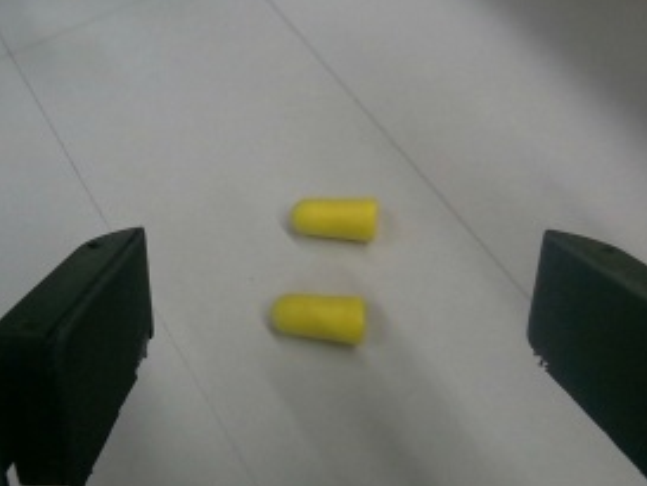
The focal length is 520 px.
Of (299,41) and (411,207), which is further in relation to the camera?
(299,41)

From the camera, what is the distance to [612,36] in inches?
7.89

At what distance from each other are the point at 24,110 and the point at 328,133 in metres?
0.104

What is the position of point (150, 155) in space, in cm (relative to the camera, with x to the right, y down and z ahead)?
(-5.7, -2.9, 16.5)

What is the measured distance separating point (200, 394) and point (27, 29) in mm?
148

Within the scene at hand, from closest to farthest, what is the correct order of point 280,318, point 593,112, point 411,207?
point 280,318
point 411,207
point 593,112

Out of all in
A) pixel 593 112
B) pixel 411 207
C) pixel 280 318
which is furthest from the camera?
pixel 593 112

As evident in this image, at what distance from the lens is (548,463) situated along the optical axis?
0.139 meters

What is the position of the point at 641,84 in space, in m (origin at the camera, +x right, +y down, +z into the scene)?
(0.115, -0.058, 0.192)

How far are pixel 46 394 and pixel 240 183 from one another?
4.26 inches

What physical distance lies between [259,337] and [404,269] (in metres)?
0.048

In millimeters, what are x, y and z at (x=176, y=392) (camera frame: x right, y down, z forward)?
(-40, 41, 138)

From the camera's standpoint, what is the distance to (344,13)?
196 millimetres

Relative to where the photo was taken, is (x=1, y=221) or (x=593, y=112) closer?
(x=1, y=221)

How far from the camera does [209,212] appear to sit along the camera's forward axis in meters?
0.159

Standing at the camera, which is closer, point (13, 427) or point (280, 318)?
point (13, 427)

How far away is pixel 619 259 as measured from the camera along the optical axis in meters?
0.087

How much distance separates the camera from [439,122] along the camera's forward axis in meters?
0.179

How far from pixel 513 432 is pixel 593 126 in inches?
4.28

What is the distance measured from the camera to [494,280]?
0.158 meters

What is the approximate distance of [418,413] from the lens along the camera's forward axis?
0.464ft

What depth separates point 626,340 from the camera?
0.079m

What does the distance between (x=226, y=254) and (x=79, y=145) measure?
2.49 inches
